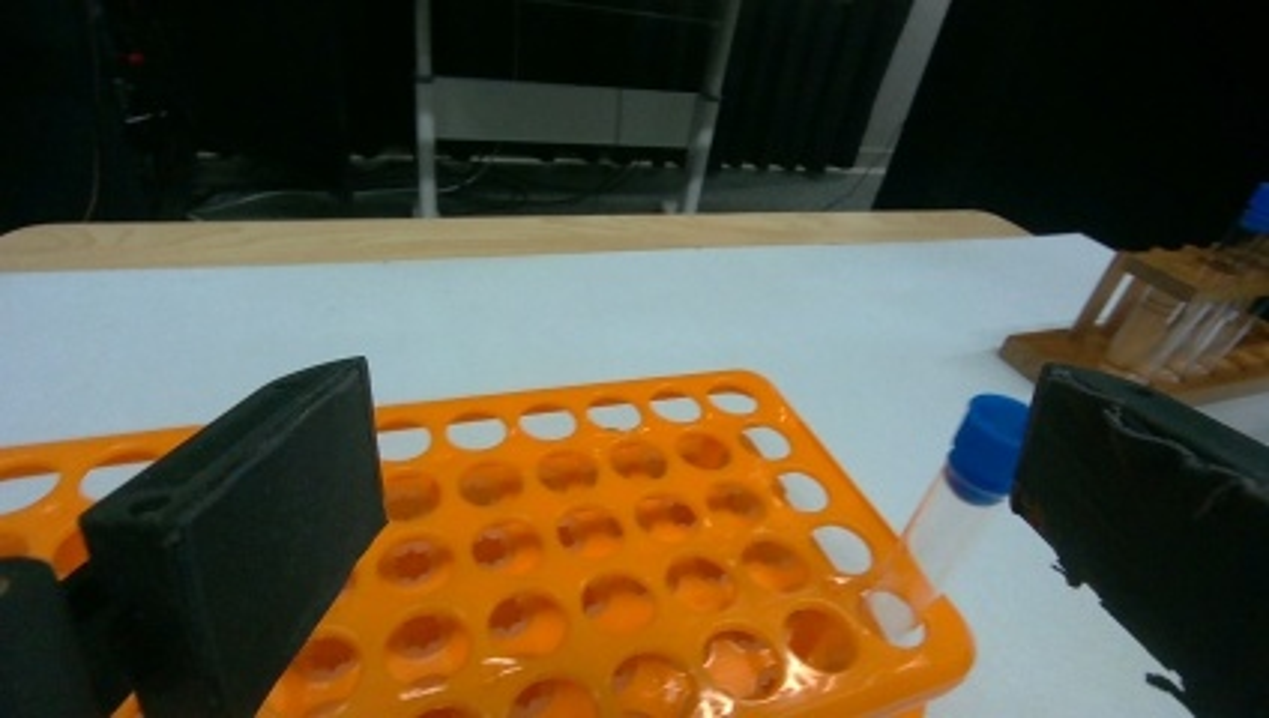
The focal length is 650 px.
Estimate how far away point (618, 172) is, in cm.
227.3
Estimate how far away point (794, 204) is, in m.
2.345
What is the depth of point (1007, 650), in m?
0.221
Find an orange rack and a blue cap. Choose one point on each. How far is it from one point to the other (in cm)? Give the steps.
Orange rack: pixel (615, 569), depth ≈ 16.6 cm
Blue cap: pixel (992, 426), depth ≈ 12.4 cm
Difference in the image plane ≈ 8.4 cm
Depth difference = 16.6 - 12.4 = 4.2 cm
Distance = √(difference in the image plane² + depth difference²) = √(8.4² + 4.2²) = 9.4 cm
